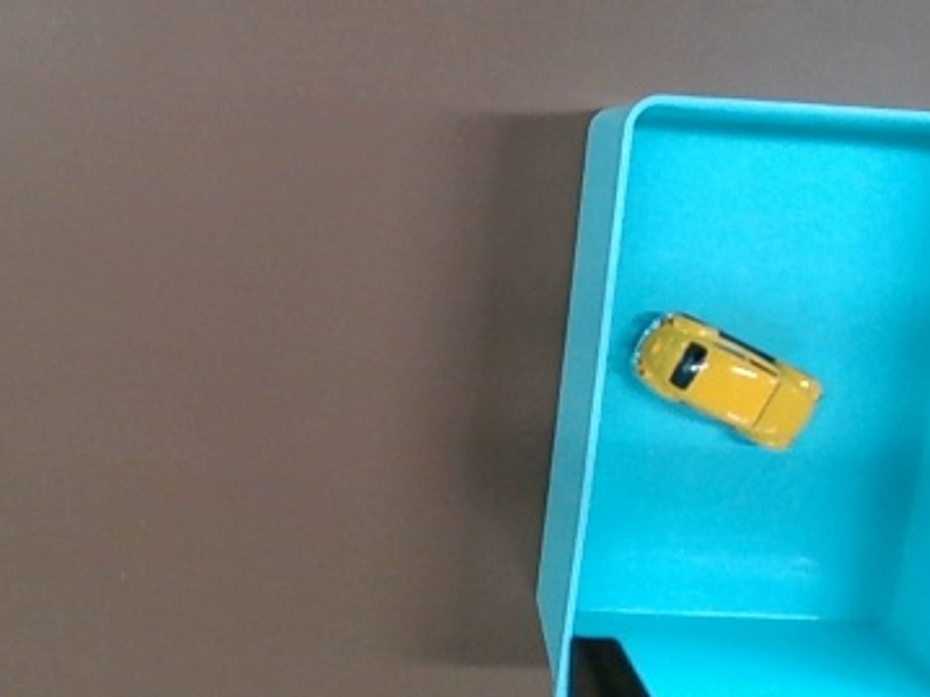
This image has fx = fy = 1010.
TCP lateral offset to the yellow beetle car (cm; count right as positive):
+19.9
gripper advance to level with the yellow beetle car (cm):
37.5
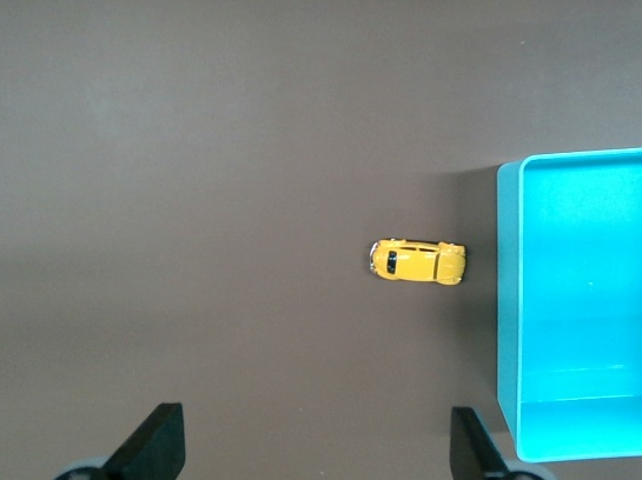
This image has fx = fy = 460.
TCP lateral offset to the yellow beetle car (cm; positive means right):
+6.5
gripper advance to level with the yellow beetle car (cm):
34.6
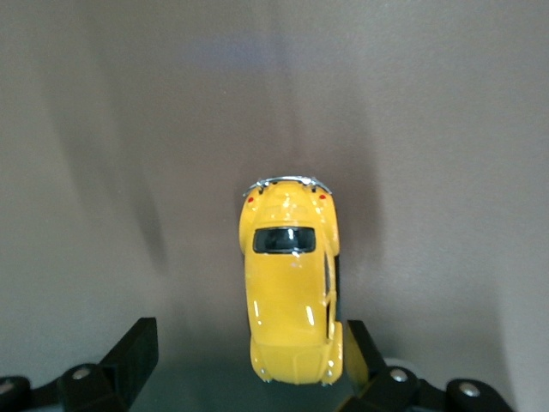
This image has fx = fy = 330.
TCP lateral offset to the yellow beetle car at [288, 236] (cm; positive means right):
+1.5
